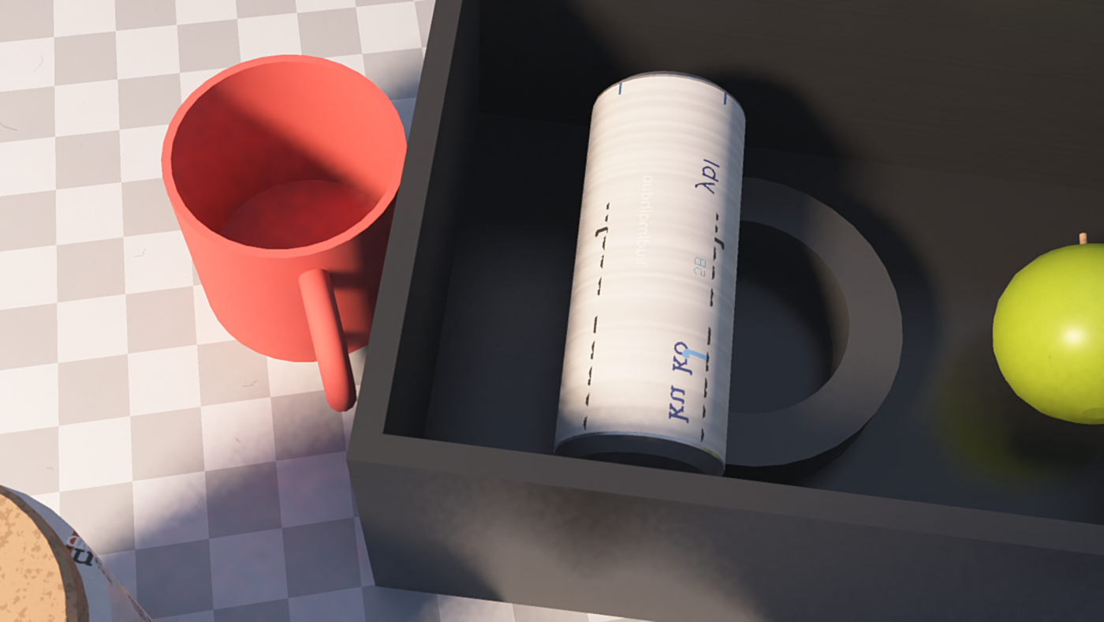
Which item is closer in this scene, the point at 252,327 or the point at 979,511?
the point at 979,511

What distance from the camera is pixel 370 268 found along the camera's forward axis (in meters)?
0.439

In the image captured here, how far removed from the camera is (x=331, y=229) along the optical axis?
1.638ft

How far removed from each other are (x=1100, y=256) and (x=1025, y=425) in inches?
2.78

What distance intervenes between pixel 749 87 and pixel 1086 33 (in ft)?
0.382

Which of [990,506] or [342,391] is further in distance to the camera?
[990,506]

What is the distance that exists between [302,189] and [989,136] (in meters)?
0.261

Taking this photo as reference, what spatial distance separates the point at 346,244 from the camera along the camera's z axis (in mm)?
416

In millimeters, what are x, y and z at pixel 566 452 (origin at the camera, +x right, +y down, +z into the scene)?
(4, 43, 404)

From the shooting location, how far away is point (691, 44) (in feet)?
1.563

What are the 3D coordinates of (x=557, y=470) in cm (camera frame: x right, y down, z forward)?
(0.2, 4.0, 33.9)

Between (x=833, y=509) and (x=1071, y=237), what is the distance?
23.5 centimetres

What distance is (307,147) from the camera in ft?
1.604

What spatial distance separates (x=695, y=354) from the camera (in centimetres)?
40.3

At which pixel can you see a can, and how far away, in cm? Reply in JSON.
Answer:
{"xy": [654, 278], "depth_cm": 40.9}

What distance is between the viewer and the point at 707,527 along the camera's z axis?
352 millimetres

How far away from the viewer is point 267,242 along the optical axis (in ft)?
1.625

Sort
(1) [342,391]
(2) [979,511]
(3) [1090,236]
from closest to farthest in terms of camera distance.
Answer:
(2) [979,511], (1) [342,391], (3) [1090,236]
